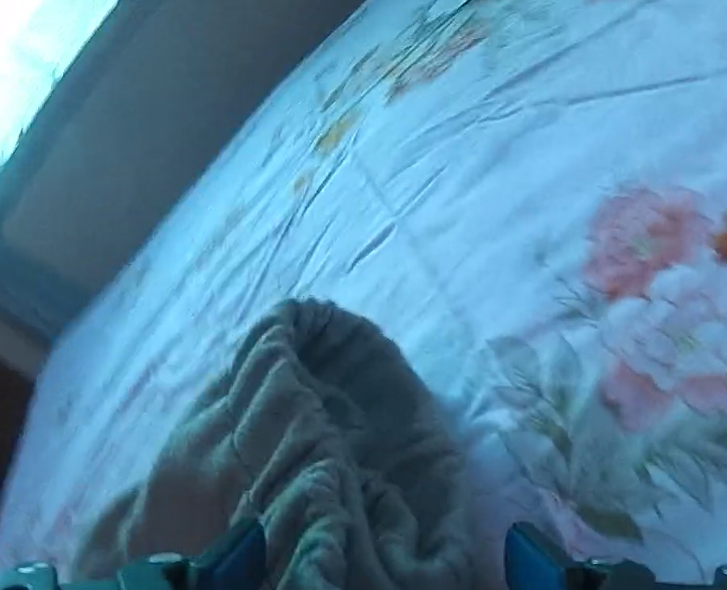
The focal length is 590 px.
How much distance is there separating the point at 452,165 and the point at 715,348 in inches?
9.26

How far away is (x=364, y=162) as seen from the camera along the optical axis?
491 millimetres

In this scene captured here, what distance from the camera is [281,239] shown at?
53.4cm

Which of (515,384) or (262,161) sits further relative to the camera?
(262,161)

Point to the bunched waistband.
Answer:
(320, 458)

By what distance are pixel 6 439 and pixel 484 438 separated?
2.322m

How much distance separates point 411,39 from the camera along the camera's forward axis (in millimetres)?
654

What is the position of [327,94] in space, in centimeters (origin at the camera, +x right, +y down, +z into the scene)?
(-4.9, -27.1, 77.6)

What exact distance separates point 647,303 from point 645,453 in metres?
0.059

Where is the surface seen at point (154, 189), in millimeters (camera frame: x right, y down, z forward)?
(-608, -324, 1678)

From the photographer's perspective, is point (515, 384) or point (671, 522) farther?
point (515, 384)

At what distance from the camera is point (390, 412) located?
20.0cm

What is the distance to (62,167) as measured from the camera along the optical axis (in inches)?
63.49

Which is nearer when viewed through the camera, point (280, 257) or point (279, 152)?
point (280, 257)

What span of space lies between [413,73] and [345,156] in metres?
0.104

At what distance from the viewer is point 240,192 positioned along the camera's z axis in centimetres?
80.5

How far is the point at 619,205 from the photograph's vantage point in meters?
0.237

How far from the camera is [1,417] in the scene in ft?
6.362
